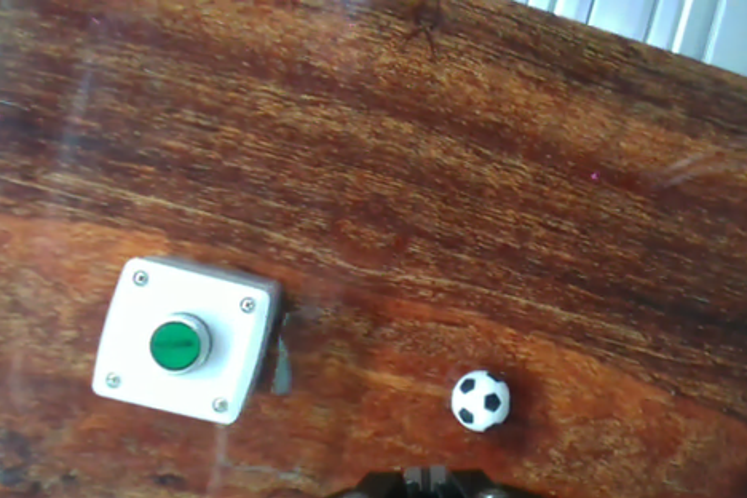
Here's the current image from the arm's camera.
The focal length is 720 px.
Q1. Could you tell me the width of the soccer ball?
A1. About 3.4 cm

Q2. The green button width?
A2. About 2.4 cm

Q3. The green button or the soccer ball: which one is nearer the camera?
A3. The green button

